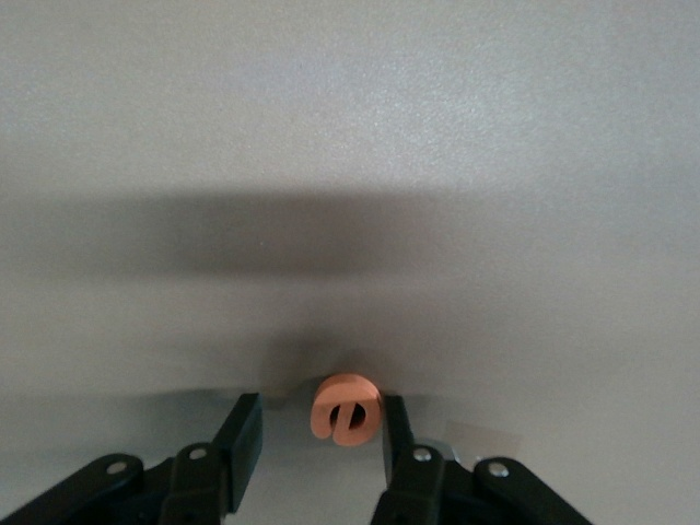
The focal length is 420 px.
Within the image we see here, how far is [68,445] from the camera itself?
0.535ft

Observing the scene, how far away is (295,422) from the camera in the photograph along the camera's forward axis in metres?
0.159

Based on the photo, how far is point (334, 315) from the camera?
0.495 feet

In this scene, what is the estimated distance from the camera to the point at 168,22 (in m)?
0.134

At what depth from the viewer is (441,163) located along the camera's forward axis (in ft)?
0.459

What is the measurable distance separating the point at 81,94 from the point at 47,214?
1.69 inches

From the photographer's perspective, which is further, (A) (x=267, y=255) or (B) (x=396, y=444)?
(A) (x=267, y=255)

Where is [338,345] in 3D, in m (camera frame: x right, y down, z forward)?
(-0.005, 0.029, 0.153)

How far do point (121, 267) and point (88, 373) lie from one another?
0.145 ft

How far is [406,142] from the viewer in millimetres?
139

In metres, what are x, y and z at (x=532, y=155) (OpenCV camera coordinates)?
(0.059, -0.036, 0.139)

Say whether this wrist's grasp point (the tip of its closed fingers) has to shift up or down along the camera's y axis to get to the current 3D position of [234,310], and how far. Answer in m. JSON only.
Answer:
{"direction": "up", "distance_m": 0.043}

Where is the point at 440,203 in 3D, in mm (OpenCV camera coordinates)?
(29, -20, 143)

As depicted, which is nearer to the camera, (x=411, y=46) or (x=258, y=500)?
(x=411, y=46)

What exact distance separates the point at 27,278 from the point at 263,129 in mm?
101

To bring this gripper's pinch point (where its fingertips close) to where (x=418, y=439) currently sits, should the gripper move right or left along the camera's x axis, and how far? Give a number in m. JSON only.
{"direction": "right", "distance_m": 0.036}

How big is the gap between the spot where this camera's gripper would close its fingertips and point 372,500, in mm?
38

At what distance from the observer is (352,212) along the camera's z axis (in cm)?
14.4

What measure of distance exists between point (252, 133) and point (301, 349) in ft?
0.252

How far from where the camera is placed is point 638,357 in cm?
15.1

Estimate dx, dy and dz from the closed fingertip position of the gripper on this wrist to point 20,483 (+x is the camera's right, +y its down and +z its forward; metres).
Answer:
(-0.121, 0.027, 0.003)

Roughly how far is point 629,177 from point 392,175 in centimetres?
7.9

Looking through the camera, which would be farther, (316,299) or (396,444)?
(316,299)

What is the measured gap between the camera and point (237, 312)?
0.151m

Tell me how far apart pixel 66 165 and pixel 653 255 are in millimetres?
203
